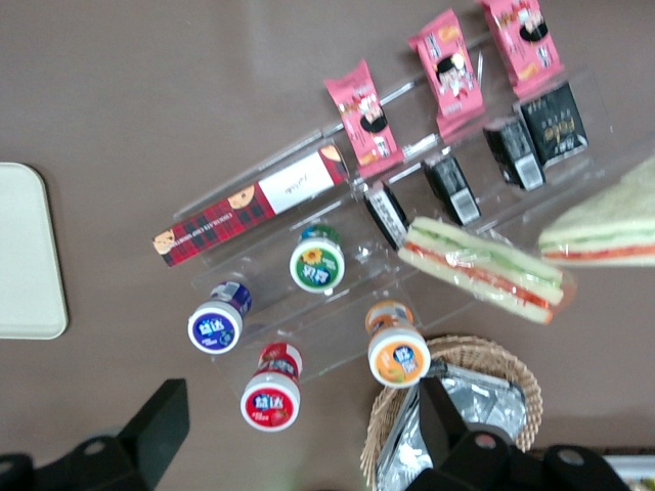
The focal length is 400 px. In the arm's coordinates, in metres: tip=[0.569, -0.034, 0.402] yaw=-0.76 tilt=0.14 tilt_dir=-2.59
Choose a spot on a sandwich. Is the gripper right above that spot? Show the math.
Sandwich: at (508, 278)
Where the gripper would land: (335, 212)
Gap right in the picture ≈ 0.151 m
Gap up in the picture ≈ -0.024 m
Picture right, in the arm's axes = (cos(yaw), sin(yaw)) = (cos(-0.76), sin(-0.76)) = (0.725, -0.689)
Picture up, in the arm's axes = (-sin(yaw), cos(yaw)) = (0.689, 0.725)
Move = gap right × picture right + gap up × picture up = 0.151 × (0.725, -0.689) + (-0.024) × (0.689, 0.725) = (0.093, -0.121) m
New position = tip + move = (0.569, -0.034) + (0.093, -0.121) = (0.662, -0.155) m
Length of the move = √(0.093² + (-0.121)²) = 0.153 m
Lined up (within 0.02 m)? 0.153 ≥ 0.02, so no
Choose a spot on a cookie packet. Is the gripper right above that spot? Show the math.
Cookie packet: at (440, 45)
Where the gripper would land: (335, 212)
Gap right in the picture ≈ 0.122 m
Gap up in the picture ≈ 0.191 m
Picture right, in the arm's axes = (cos(yaw), sin(yaw)) = (cos(-0.76), sin(-0.76)) = (0.725, -0.689)
Picture up, in the arm's axes = (-sin(yaw), cos(yaw)) = (0.689, 0.725)
Move = gap right × picture right + gap up × picture up = 0.122 × (0.725, -0.689) + 0.191 × (0.689, 0.725) = (0.220, 0.054) m
New position = tip + move = (0.569, -0.034) + (0.220, 0.054) = (0.789, 0.020) m
Length of the move = √(0.220² + 0.054²) = 0.227 m
Lined up (within 0.02 m)? 0.227 ≥ 0.02, so no
